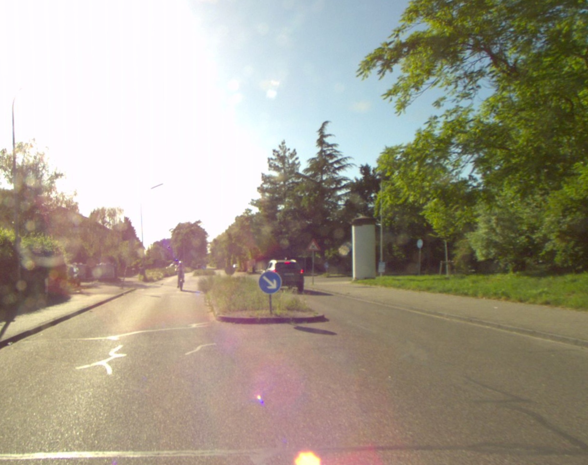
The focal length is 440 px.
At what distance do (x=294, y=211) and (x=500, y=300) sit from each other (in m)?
38.8

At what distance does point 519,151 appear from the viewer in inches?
581

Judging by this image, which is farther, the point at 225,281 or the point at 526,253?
the point at 526,253

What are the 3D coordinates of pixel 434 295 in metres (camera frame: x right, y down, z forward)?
(5.42, 2.67, 19.97)

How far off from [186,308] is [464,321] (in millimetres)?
8533

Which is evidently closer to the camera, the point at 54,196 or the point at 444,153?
the point at 444,153

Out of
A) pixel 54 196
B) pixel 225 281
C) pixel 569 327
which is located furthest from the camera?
pixel 54 196

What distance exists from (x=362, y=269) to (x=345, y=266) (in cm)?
4133

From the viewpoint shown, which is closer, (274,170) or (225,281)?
(225,281)

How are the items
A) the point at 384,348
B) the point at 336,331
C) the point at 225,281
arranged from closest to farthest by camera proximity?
the point at 384,348, the point at 336,331, the point at 225,281

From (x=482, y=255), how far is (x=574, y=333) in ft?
34.4

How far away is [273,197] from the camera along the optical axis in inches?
2505

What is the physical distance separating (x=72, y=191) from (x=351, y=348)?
1582 inches

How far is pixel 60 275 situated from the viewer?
62.3 ft

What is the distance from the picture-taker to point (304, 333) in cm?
1047

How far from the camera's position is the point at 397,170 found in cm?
1662

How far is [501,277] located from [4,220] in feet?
120

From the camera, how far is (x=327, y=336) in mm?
9855

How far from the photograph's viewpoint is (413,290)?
2193 cm

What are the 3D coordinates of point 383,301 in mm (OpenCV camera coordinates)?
(3125, 2697, 17917)

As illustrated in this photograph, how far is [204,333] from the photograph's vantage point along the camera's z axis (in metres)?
10.0

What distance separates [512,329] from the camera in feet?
37.1

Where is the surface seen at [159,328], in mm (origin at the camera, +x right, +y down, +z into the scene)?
(-3496, 2457, 10603)
